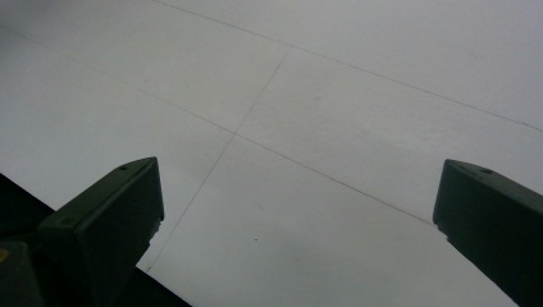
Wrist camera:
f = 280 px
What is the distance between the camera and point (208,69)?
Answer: 23.3 cm
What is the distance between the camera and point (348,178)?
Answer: 18.5 cm
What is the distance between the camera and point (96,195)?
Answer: 6.8 cm
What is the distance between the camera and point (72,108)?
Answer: 23.0 cm
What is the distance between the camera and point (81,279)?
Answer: 5.8 cm
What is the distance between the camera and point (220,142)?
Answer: 20.5 cm
